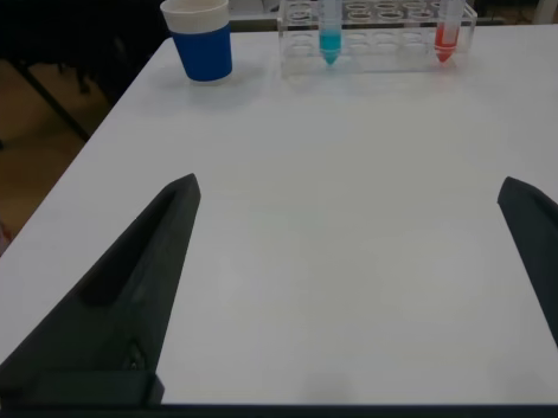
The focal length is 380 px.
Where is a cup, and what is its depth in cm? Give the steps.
Position in the image: (196, 37)
Edge pixels: (174, 40), (228, 36)
Apparent size = sqrt((228 - 174)^2 + (40 - 36)^2) = 54 px
True size ≈ 6.3 cm
Depth = focal length * true size / apparent size = 380 * 6.3 / 54 = 44.3 cm
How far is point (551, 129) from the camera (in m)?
0.396
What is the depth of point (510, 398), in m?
0.208
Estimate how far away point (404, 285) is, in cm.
26.2
